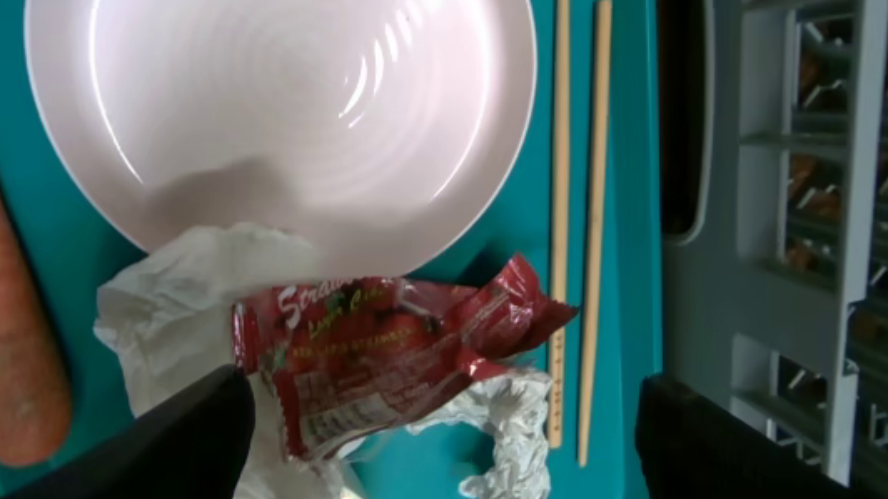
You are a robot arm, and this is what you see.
[request] For alignment with the gripper, which side of the frame should the carrot be shifted toward?
[reply] right
[request] On which side of the white tissue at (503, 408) does the gripper appear in the picture, right or left?
[reply] left
[request] Which way do you shift the gripper sideways to widen the gap between it and the shiny red snack wrapper?
[reply] right
[request] gripper goes 0.2 m forward, fingertips short of the carrot? Answer yes or no.
[reply] no
